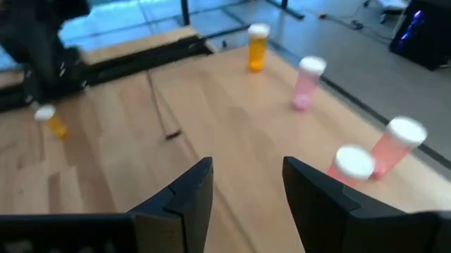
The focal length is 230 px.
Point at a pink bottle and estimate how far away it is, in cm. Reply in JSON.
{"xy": [404, 136], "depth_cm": 17.8}
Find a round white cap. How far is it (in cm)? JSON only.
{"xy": [354, 161], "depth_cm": 16.1}
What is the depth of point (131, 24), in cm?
268.3
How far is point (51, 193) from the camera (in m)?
0.361
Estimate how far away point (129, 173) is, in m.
0.388
